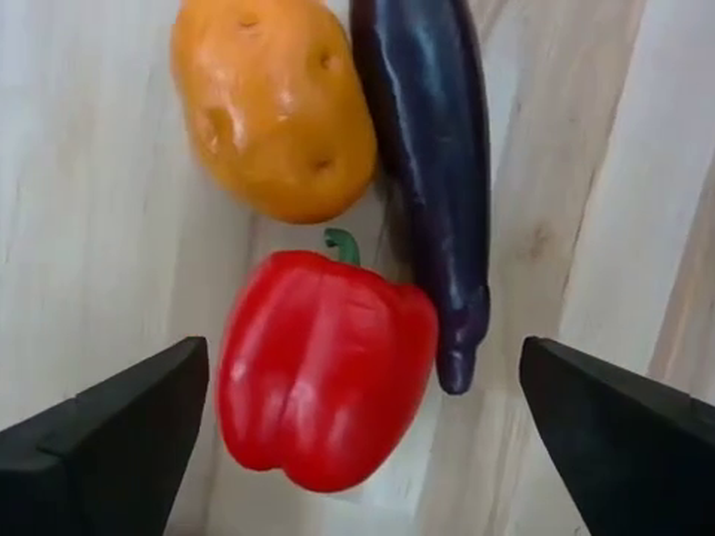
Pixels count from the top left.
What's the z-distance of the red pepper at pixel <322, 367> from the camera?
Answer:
about 140 millimetres
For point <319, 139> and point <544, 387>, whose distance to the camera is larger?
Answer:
point <319, 139>
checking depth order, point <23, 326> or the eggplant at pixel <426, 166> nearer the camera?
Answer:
the eggplant at pixel <426, 166>
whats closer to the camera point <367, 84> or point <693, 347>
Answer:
point <367, 84>
